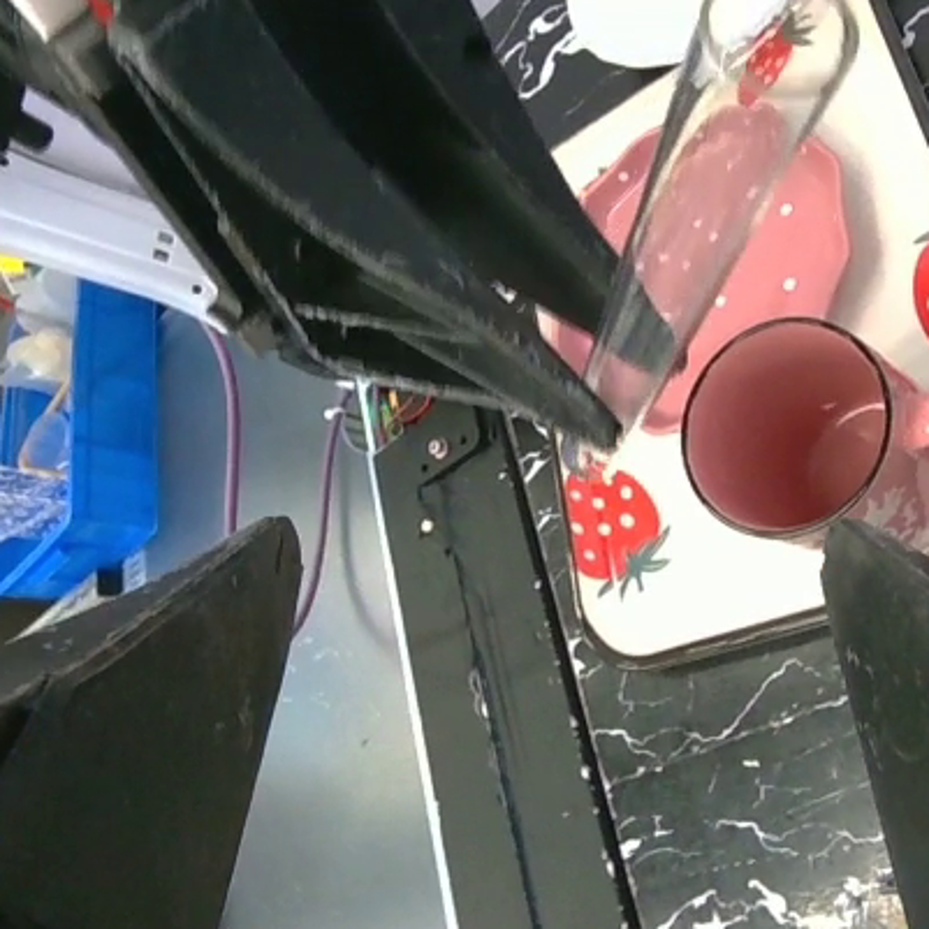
Query: Would the pink plate at (795, 260) need to travel left to come in line with the gripper, which stays still? Return JSON.
Result: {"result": true}
Query: Would the strawberry-print tray at (670, 589) be close enough for the gripper if its fingertips can move just 33 in? Return JSON.
Result: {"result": true}
Query: From what you can see on screen, is the strawberry-print tray at (670, 589) up or down from the pink cup? Return JSON.
Result: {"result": "down"}
Query: Does the pink cup lie to the left of the gripper? Return JSON.
Result: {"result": false}
Query: In image coordinates, must the pink plate at (795, 260) move up or down to reach the strawberry-print tray at (670, 589)? Return JSON.
Result: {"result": "down"}
